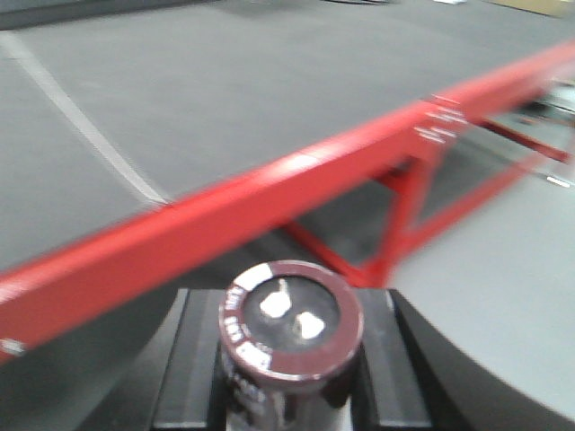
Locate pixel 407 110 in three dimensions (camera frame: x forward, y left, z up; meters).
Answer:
(0.847, -0.229, 0.172)

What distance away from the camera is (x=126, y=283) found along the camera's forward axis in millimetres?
537

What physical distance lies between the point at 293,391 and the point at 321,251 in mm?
1271

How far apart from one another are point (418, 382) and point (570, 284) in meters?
1.665

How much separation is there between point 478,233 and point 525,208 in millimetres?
291

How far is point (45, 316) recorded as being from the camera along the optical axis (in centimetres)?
48.7

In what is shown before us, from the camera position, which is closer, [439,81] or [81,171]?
[81,171]

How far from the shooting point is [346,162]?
2.406 feet

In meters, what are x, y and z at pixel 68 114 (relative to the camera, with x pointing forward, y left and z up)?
(0.766, 0.372, 0.149)

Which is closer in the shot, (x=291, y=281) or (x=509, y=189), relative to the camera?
(x=291, y=281)

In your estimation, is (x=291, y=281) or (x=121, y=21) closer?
(x=291, y=281)

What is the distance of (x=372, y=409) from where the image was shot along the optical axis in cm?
8.0

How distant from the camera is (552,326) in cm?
132.3

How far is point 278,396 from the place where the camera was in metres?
0.084

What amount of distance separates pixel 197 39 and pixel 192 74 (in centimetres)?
21.6

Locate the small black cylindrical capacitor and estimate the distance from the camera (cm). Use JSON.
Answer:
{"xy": [292, 316], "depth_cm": 9.1}

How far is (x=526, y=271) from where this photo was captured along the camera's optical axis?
150.3 cm

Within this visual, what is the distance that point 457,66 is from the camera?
1.022m
